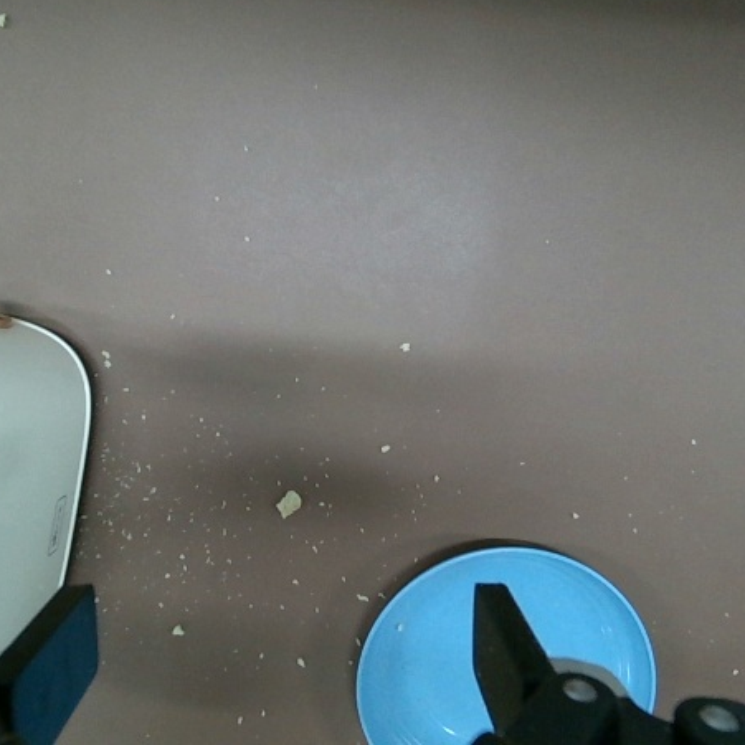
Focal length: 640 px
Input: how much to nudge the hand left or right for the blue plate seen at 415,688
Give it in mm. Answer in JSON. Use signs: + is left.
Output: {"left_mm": -71}
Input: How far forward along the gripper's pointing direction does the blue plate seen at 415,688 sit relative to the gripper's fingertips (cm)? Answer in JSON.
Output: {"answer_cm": 26}
